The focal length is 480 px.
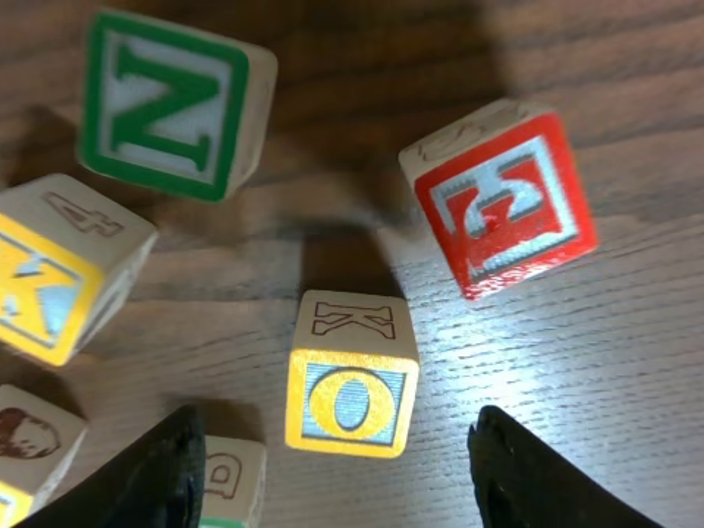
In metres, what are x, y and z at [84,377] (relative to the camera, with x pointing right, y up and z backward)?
(-0.085, -0.036, -0.147)

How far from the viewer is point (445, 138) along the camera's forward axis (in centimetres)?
10.7

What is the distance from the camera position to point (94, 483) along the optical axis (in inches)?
2.45

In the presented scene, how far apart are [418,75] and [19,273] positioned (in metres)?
0.100

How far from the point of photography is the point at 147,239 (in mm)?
120

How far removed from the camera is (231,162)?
0.090 m

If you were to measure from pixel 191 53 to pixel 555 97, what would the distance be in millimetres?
82

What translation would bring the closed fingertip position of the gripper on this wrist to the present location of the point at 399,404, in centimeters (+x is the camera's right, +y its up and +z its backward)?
(1.6, 0.1, -1.6)

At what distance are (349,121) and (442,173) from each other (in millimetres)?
36

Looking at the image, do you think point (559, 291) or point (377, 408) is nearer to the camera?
point (377, 408)

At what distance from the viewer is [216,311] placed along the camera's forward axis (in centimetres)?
13.7

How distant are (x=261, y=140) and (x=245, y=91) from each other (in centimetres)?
2.8

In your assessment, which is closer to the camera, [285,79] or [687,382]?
[285,79]

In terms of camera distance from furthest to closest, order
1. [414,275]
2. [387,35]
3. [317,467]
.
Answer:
1. [317,467]
2. [414,275]
3. [387,35]

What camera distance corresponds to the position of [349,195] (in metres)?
0.124

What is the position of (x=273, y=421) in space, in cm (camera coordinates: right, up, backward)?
(-2.5, -5.1, -15.2)

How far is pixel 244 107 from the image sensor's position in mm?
87

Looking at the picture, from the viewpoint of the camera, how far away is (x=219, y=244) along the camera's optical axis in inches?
5.08

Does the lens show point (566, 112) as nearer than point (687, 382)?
Yes

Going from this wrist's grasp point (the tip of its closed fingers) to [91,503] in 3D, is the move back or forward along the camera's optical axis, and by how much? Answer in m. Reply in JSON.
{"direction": "back", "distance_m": 0.038}

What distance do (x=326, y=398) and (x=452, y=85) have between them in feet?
0.259

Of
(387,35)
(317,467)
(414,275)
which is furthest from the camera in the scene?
(317,467)

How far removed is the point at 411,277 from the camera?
132 millimetres

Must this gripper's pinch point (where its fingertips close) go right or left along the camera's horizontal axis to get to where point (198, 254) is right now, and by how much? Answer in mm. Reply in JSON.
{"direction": "left", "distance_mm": 38}

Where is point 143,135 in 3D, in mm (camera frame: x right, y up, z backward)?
(-39, 24, -88)

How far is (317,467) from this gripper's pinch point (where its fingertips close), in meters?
0.073
